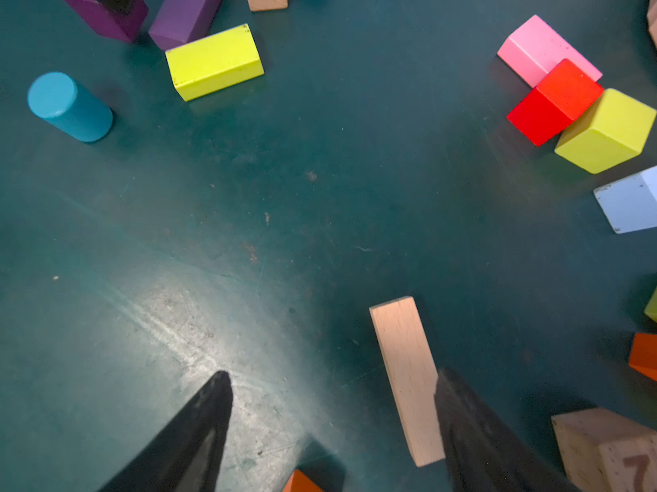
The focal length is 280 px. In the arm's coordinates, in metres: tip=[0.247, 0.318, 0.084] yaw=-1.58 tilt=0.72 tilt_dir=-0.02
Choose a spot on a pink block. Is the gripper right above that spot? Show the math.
Pink block: at (534, 50)
Going straight down, the gripper lands at: (327, 355)
Error right in the image ≈ 0.143 m
Error up in the image ≈ 0.189 m
Image right, in the arm's axes = (cos(yaw), sin(yaw)) = (cos(-1.58), sin(-1.58)) = (-0.009, -1.000)
Image up, in the arm's axes = (-sin(yaw), cos(yaw)) = (1.000, -0.009)
Move = error right · image right + error up · image up = 0.143 · (-0.009, -1.000) + 0.189 · (1.000, -0.009) = (0.188, -0.145) m
Goal = tip + move = (0.247, 0.318) + (0.188, -0.145) = (0.435, 0.173) m
Length of the move = √(0.188² + (-0.145)²) = 0.237 m
Lined up (within 0.02 m)? 0.237 ≥ 0.02, so no
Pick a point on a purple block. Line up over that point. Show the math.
Purple block: at (183, 19)
Going straight down, the gripper lands at: (327, 355)
Error right in the image ≈ -0.105 m
Error up in the image ≈ 0.211 m
Image right, in the arm's axes = (cos(yaw), sin(yaw)) = (cos(-1.58), sin(-1.58)) = (-0.009, -1.000)
Image up, in the arm's axes = (-sin(yaw), cos(yaw)) = (1.000, -0.009)
Move = error right · image right + error up · image up = -0.105 · (-0.009, -1.000) + 0.211 · (1.000, -0.009) = (0.212, 0.103) m
Goal = tip + move = (0.247, 0.318) + (0.212, 0.103) = (0.459, 0.421) m
Length of the move = √(0.212² + 0.103²) = 0.236 m
Already lined up (within 0.02 m)? 0.236 ≥ 0.02, so no
